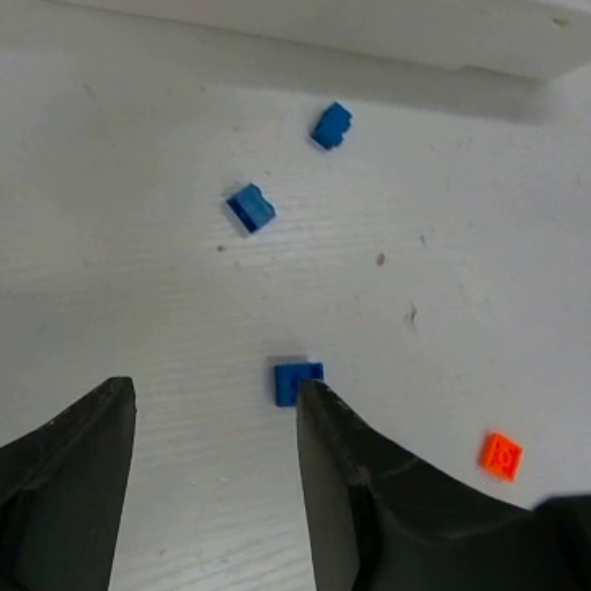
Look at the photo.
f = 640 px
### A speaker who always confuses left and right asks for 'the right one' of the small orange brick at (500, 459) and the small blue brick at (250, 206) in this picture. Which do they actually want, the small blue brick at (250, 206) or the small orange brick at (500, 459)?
the small blue brick

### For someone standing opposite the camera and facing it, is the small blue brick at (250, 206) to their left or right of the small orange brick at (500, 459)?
right

